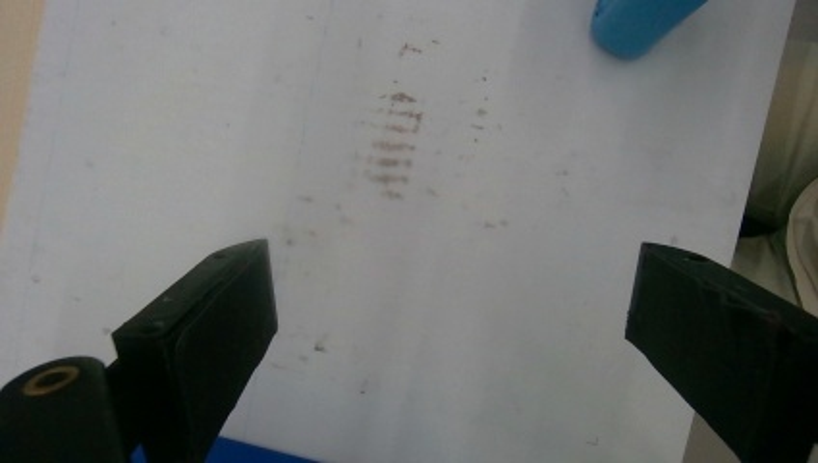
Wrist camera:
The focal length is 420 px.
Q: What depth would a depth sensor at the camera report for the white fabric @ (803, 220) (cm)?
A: 39.0 centimeters
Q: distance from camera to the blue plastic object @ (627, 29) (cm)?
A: 24.5 centimeters
